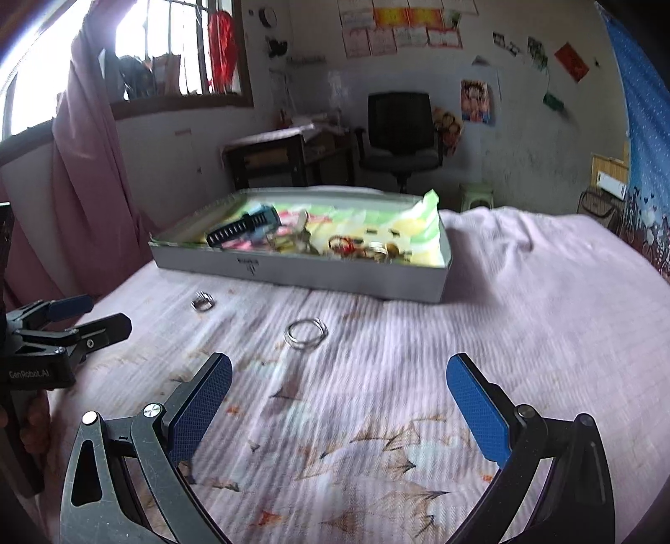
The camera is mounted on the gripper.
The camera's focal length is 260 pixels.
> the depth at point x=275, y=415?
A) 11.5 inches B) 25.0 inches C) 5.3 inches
C
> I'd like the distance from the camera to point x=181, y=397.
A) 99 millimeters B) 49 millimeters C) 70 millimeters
C
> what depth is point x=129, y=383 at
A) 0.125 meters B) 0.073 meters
A
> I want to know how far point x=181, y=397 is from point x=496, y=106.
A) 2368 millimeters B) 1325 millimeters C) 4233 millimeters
A
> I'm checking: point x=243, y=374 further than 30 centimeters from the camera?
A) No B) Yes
A
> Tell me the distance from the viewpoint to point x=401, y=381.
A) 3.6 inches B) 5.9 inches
B
